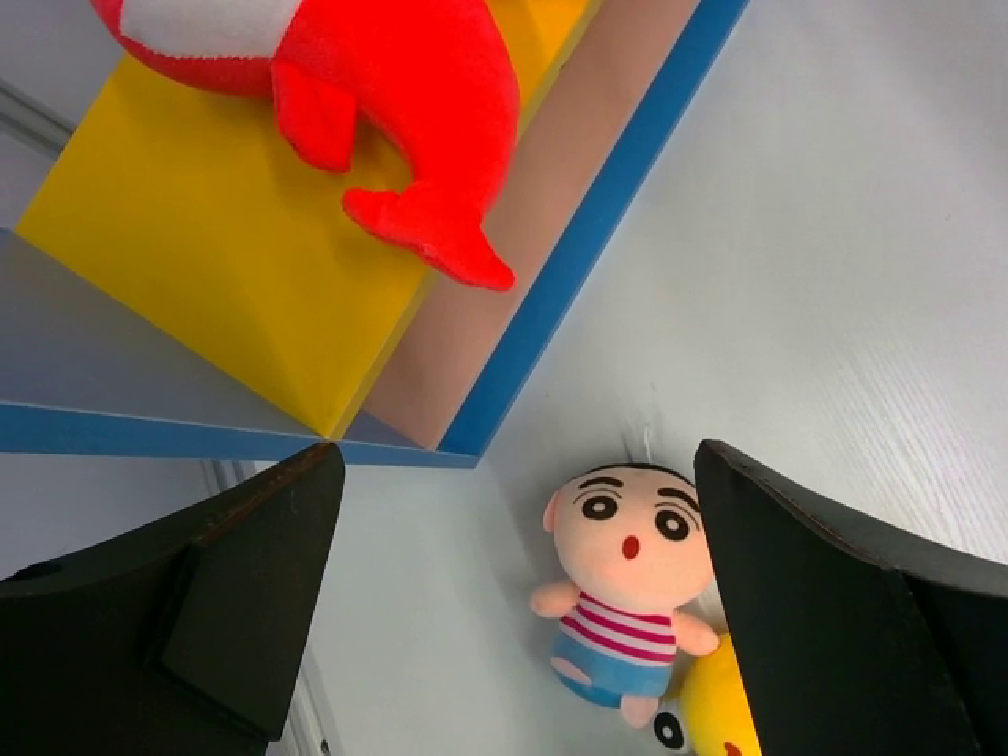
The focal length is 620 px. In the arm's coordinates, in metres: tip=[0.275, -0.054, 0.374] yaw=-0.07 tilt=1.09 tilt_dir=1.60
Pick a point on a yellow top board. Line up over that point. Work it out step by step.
Yellow top board: at (177, 200)
Where the gripper would land: (599, 491)
Gap right in the image: about -0.175 m
Gap up in the image: about 0.128 m
Image right, in the arm's axes = (cos(yaw), sin(yaw)) = (cos(-0.07), sin(-0.07)) = (0.998, -0.070)
Image up, in the arm's axes = (-sin(yaw), cos(yaw)) = (0.070, 0.998)
Move = gap right * image right + gap up * image up = -0.175 * (0.998, -0.070) + 0.128 * (0.070, 0.998) = (-0.166, 0.140) m
Target = tip + move = (0.275, -0.054) + (-0.166, 0.140) = (0.109, 0.086) m
Length of the move = sqrt((-0.166)^2 + 0.140^2) = 0.217 m
Lined up before moving (within 0.02 m)? 0.217 >= 0.02, so no
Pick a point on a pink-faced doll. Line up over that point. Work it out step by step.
Pink-faced doll: at (624, 523)
Where the gripper would land: (599, 491)
Gap right in the image: about 0.017 m
Gap up in the image: about -0.021 m
Image right, in the arm's axes = (cos(yaw), sin(yaw)) = (cos(-0.07), sin(-0.07)) = (0.998, -0.070)
Image up, in the arm's axes = (-sin(yaw), cos(yaw)) = (0.070, 0.998)
Move = gap right * image right + gap up * image up = 0.017 * (0.998, -0.070) + (-0.021) * (0.070, 0.998) = (0.015, -0.022) m
Target = tip + move = (0.275, -0.054) + (0.015, -0.022) = (0.290, -0.076) m
Length of the move = sqrt(0.015^2 + (-0.022)^2) = 0.027 m
Lined up before moving (within 0.02 m)? 0.027 >= 0.02, so no
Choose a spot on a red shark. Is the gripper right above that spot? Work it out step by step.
Red shark: at (421, 66)
Where the gripper would land: (599, 491)
Gap right in the image: about -0.040 m
Gap up in the image: about 0.142 m
Image right, in the arm's axes = (cos(yaw), sin(yaw)) = (cos(-0.07), sin(-0.07)) = (0.998, -0.070)
Image up, in the arm's axes = (-sin(yaw), cos(yaw)) = (0.070, 0.998)
Move = gap right * image right + gap up * image up = -0.040 * (0.998, -0.070) + 0.142 * (0.070, 0.998) = (-0.030, 0.145) m
Target = tip + move = (0.275, -0.054) + (-0.030, 0.145) = (0.245, 0.091) m
Length of the move = sqrt((-0.030)^2 + 0.145^2) = 0.148 m
Lined up (within 0.02 m)? 0.148 >= 0.02, so no
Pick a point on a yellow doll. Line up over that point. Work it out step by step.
Yellow doll: at (709, 723)
Where the gripper would land: (599, 491)
Gap right in the image: about 0.064 m
Gap up in the image: about -0.147 m
Image right, in the arm's axes = (cos(yaw), sin(yaw)) = (cos(-0.07), sin(-0.07)) = (0.998, -0.070)
Image up, in the arm's axes = (-sin(yaw), cos(yaw)) = (0.070, 0.998)
Move = gap right * image right + gap up * image up = 0.064 * (0.998, -0.070) + (-0.147) * (0.070, 0.998) = (0.054, -0.151) m
Target = tip + move = (0.275, -0.054) + (0.054, -0.151) = (0.329, -0.205) m
Length of the move = sqrt(0.054^2 + (-0.151)^2) = 0.160 m
Lined up before moving (within 0.02 m)? 0.160 >= 0.02, so no
